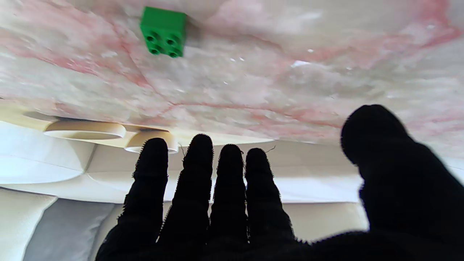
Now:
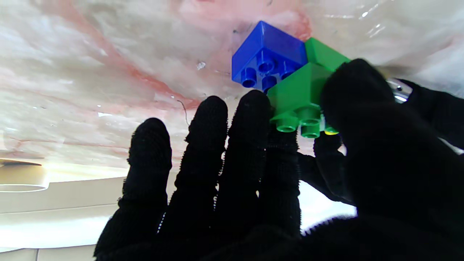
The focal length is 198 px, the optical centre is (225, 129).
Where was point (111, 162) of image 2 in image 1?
[233, 128]
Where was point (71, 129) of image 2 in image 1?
[238, 88]
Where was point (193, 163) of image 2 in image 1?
moved
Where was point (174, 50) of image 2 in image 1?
out of view
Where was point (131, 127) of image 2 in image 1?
[313, 81]
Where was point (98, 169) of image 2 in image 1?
[217, 135]
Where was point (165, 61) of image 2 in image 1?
out of view
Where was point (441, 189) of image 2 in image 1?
on the gripper
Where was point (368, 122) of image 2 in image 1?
on the gripper
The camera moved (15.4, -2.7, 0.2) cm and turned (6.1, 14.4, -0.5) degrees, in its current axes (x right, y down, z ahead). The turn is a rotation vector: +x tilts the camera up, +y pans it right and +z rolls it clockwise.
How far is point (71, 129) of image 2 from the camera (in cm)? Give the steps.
In image 1: (238, 88)
Lens distortion: small
With the camera's turn undone = (238, 88) rotated by (-6.1, -14.4, 0.5) degrees = (188, 109)
Shift in x = 188 - 71 = 117 px
Pixels from centre = 188 - 225 = -37 px
Depth = (focal length * move right - pixels from centre * move ahead) / shift = (198 * 15.4 - (-37) * 0.2) / 117 = (3049.2 - (-7.4)) / 117 = 3056.6 / 117 = 26.1 cm
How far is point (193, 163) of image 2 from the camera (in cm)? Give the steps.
In image 1: it moved, so can't triangulate
Depth by eye ≈ 9.8 cm
